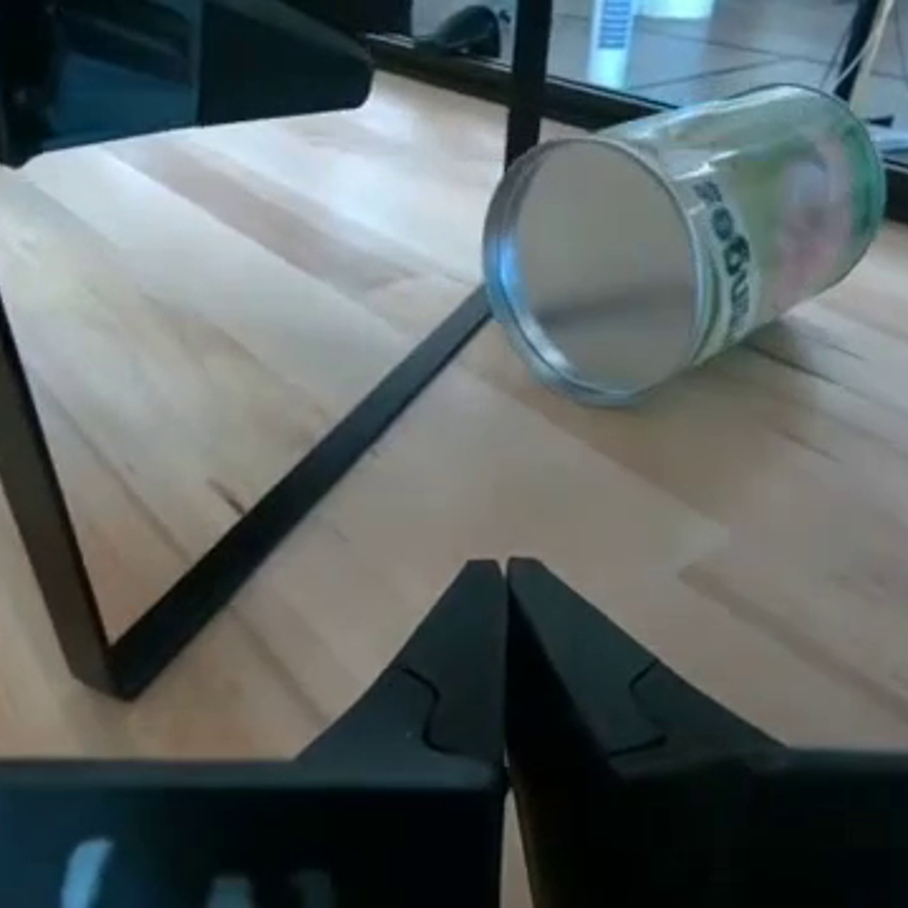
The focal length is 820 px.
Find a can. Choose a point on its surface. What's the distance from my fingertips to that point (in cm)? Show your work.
Where the fingertips would meet: pixel (497, 600), depth: about 10.9 cm
Can: pixel (677, 223), depth: about 19.1 cm
Ahead = object depth - fingertip depth = 19.1 - 10.9 = 8.2 cm
Right of the fingertips: about 5.0 cm
Down from the fingertips: about -7.4 cm
Total distance = sqrt(ahead^2 + right^2 + down^2) = sqrt(8.2^2 + 5.0^2 + (-7.4)^2) = 12.1 cm
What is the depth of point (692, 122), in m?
0.210
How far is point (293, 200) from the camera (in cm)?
37.5
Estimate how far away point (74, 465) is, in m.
0.207
